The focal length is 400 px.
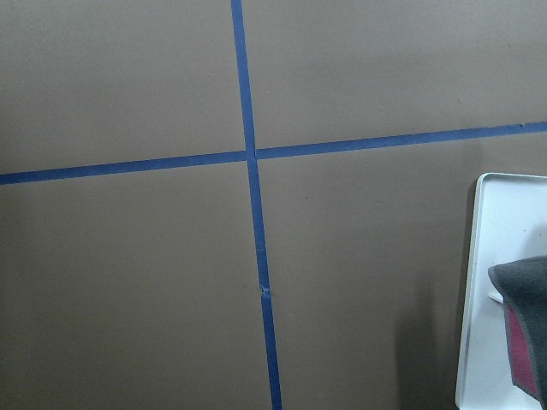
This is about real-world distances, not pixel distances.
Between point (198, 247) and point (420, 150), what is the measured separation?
0.237 meters

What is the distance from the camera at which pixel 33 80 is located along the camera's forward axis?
1.243 ft

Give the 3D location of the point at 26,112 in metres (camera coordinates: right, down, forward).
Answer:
(-0.236, -0.088, 0.380)

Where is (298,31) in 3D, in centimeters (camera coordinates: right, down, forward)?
(2.4, -16.6, 38.1)

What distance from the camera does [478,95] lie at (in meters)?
0.386

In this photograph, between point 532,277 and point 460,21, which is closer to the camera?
point 532,277

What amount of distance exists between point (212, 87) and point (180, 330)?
9.42 inches

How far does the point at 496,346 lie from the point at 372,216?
0.597 ft

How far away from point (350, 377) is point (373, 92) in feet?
0.924

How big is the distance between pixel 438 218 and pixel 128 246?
11.99 inches

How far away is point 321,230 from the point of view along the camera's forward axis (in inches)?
15.37

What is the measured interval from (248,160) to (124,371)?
24.3cm

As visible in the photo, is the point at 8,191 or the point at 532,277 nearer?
the point at 532,277

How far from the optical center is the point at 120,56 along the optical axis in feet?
1.244

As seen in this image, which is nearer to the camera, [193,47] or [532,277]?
[532,277]

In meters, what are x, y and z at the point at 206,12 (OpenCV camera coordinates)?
(-0.063, -0.183, 0.379)

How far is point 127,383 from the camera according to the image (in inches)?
15.52

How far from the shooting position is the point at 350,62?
0.383m

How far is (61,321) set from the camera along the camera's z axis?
0.390 m

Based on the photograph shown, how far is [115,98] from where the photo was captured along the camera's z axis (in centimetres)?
38.1

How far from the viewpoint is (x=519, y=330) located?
1.038 ft
